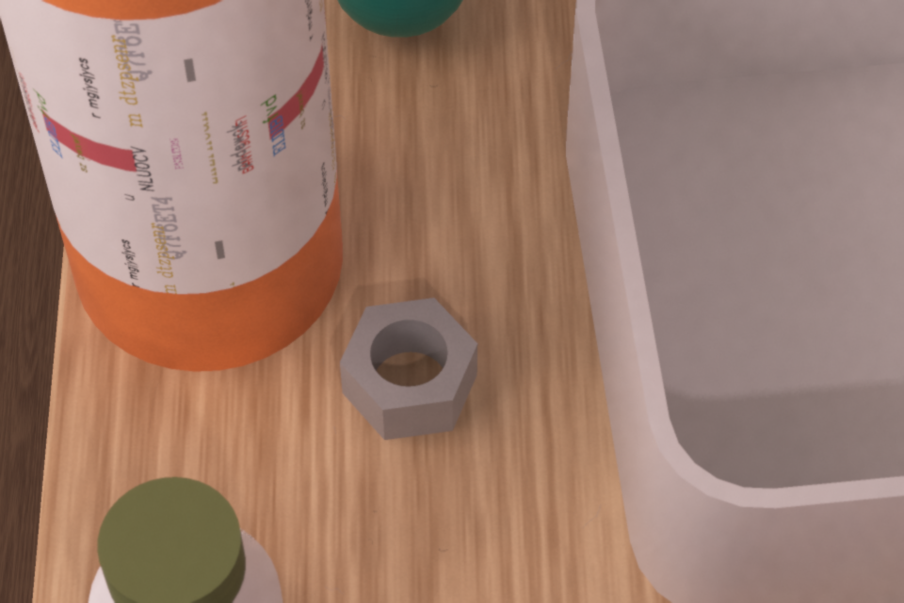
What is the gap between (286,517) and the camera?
56.7 centimetres

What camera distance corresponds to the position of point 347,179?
62.5cm

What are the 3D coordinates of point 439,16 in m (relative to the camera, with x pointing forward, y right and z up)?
(0.632, -0.004, 0.083)

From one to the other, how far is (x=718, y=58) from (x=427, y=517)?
6.53 inches

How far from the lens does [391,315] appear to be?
0.580 metres

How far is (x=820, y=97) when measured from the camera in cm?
63.6

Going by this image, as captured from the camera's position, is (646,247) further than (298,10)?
Yes

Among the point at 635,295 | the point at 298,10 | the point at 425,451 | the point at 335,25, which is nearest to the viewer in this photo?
the point at 298,10

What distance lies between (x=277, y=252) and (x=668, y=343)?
113 mm

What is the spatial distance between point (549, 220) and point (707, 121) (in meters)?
0.057

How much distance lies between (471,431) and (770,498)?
10.8 cm

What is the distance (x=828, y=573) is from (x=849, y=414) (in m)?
0.063

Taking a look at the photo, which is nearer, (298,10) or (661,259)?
(298,10)

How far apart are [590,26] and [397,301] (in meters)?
0.094

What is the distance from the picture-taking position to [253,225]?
0.540m

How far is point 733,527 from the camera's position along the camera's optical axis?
507mm

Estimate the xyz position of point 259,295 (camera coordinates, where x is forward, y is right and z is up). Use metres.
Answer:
(0.566, -0.050, 0.002)

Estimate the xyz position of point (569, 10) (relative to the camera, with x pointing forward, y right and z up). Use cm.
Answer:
(65.8, 3.6, 8.8)

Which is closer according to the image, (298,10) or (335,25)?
(298,10)

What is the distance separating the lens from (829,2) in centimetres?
61.5

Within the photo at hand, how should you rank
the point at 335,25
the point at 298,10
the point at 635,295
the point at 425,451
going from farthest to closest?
1. the point at 335,25
2. the point at 425,451
3. the point at 635,295
4. the point at 298,10

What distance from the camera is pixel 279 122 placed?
1.687 ft

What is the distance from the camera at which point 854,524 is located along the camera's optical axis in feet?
1.670
